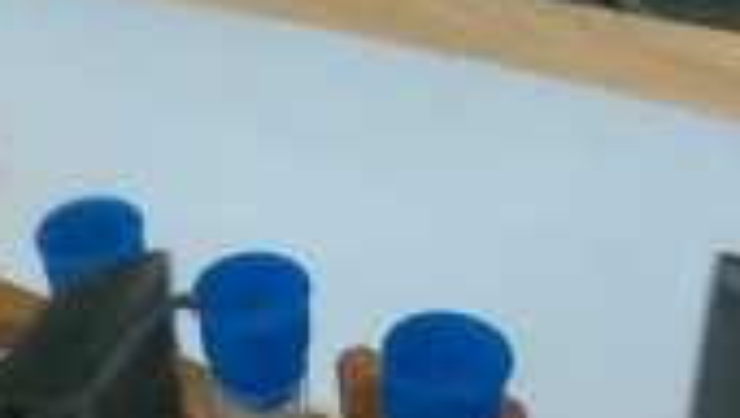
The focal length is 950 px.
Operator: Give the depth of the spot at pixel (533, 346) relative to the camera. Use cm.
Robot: 28.1 centimeters.
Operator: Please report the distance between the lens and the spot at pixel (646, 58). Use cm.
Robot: 43.4 centimeters.
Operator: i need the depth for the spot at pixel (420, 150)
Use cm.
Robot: 36.1 centimeters.
